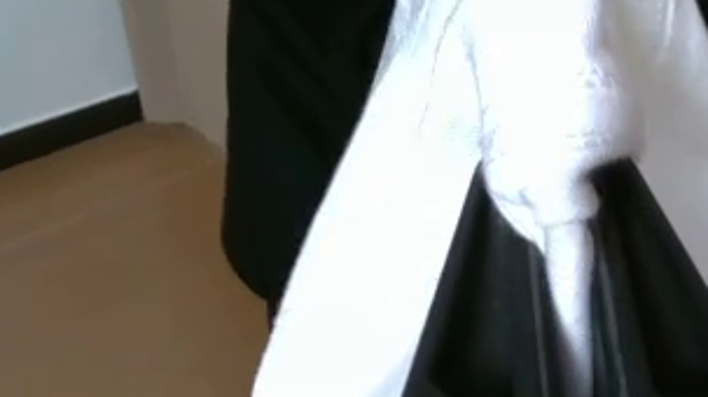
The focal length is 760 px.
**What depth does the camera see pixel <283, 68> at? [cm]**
Pixel <283, 68> appears at a camera distance of 63 cm.

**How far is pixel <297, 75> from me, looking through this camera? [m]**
Pixel <297, 75> is at a depth of 0.63 m.

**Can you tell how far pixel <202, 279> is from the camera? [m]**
Looking through the camera, pixel <202, 279> is about 1.67 m away.

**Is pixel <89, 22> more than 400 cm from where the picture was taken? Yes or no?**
no

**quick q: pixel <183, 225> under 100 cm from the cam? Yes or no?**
no

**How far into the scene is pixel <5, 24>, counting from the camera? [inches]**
The estimated depth of pixel <5, 24> from the camera is 70 in.

